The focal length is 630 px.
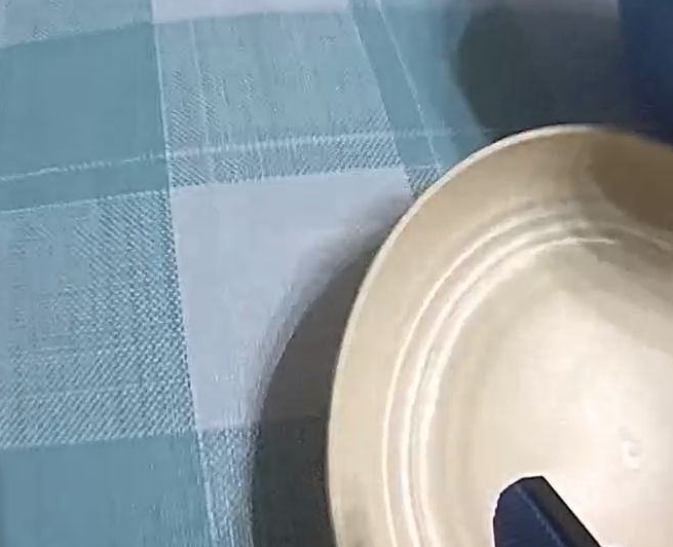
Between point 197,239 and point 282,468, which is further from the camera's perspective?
point 197,239

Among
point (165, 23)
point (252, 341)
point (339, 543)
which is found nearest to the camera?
point (339, 543)

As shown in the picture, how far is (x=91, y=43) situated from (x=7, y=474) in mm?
153

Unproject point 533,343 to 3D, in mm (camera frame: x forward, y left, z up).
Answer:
(181, -60, -20)

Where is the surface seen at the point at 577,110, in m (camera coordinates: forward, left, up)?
(0.231, -0.097, 0.064)

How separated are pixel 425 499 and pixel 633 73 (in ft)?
0.597

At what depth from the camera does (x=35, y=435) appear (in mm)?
152

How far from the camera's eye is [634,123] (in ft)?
0.771

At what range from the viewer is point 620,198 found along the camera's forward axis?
197mm

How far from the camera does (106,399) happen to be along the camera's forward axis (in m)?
0.159

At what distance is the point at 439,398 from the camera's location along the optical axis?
0.549 ft

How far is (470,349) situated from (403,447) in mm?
36

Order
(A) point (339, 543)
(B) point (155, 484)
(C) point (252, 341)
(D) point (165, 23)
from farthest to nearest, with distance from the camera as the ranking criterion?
1. (D) point (165, 23)
2. (C) point (252, 341)
3. (B) point (155, 484)
4. (A) point (339, 543)

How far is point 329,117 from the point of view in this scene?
0.684 feet

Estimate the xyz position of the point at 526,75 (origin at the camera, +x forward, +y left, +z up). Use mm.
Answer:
(234, -77, 78)

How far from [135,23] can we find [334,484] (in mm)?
178

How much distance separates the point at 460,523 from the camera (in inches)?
6.18

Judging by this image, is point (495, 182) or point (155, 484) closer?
point (155, 484)

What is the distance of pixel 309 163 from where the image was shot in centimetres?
20.0

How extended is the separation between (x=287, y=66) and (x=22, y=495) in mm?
164

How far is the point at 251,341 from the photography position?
0.173 m

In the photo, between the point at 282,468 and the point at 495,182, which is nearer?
the point at 282,468

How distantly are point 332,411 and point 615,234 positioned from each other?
12.0 centimetres
